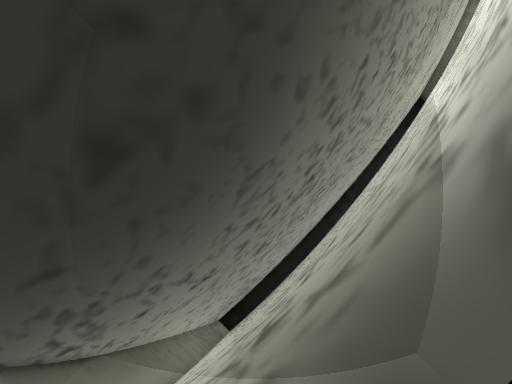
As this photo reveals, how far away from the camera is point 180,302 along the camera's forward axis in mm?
344

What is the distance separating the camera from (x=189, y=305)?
408mm

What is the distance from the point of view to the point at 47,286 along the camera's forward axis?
0.10 meters

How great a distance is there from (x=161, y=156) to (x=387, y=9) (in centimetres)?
26.8

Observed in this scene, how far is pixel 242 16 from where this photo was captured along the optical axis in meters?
0.09

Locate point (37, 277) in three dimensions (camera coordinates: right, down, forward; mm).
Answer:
(-122, 48, 87)

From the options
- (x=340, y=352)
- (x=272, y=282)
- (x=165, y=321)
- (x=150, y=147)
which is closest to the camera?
(x=340, y=352)

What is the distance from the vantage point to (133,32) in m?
0.06

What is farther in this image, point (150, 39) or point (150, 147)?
point (150, 147)

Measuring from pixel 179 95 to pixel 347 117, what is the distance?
0.30 meters

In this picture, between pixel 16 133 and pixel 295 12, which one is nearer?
pixel 16 133

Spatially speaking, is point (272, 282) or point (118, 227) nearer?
point (118, 227)

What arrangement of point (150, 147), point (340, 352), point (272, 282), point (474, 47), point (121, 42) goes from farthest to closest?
point (272, 282)
point (474, 47)
point (150, 147)
point (121, 42)
point (340, 352)

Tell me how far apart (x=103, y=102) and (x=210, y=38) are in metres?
0.05

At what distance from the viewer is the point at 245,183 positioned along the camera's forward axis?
22.0cm

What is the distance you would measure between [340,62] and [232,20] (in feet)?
0.47

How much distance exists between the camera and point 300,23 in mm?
116

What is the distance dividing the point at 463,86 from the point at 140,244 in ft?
0.79

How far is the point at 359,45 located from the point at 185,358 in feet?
2.25

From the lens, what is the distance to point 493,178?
0.94 inches

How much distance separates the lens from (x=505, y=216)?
0.02 meters

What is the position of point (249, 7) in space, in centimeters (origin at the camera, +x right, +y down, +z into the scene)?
(-0.3, -8.4, 8.6)

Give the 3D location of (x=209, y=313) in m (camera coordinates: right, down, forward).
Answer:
(-0.157, 0.411, 0.724)
